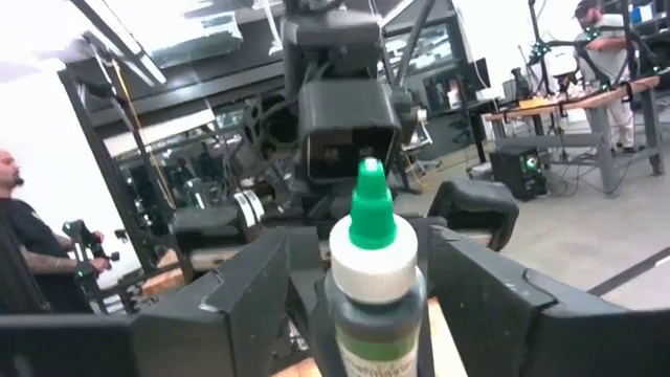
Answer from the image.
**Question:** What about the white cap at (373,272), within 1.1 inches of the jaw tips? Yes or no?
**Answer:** Yes

